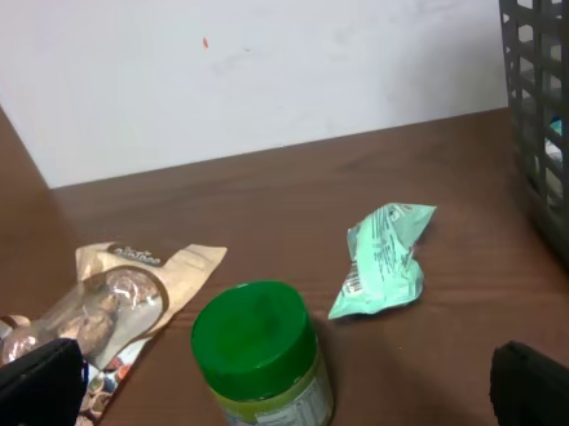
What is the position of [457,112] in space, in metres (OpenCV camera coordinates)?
(0.240, -0.139, 0.582)

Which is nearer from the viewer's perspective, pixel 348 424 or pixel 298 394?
pixel 298 394

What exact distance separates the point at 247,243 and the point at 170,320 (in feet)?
0.384

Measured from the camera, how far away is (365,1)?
51.9 cm

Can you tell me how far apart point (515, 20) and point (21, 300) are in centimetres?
53.1

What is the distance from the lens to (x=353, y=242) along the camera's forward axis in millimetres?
335

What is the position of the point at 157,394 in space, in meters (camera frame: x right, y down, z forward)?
(-0.094, 0.134, 0.307)

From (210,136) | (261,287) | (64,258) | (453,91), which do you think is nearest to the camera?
(261,287)

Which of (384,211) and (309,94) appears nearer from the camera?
(384,211)

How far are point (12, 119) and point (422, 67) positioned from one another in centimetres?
62.8

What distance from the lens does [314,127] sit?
0.617 meters

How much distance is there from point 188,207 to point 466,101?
0.402m

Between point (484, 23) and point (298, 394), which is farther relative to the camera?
point (484, 23)

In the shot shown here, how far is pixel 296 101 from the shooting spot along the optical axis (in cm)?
59.8

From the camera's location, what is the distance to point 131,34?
22.56 inches

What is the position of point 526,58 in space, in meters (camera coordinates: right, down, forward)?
(0.160, -0.102, 0.275)

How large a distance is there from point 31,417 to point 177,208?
485mm

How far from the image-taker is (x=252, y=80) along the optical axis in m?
0.590

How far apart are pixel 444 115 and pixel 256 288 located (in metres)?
0.451

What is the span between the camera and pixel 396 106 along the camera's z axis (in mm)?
587

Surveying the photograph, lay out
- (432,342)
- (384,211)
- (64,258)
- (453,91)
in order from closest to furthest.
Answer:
(432,342)
(384,211)
(64,258)
(453,91)

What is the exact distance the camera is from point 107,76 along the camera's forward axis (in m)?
0.609

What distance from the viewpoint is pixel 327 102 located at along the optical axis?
594mm
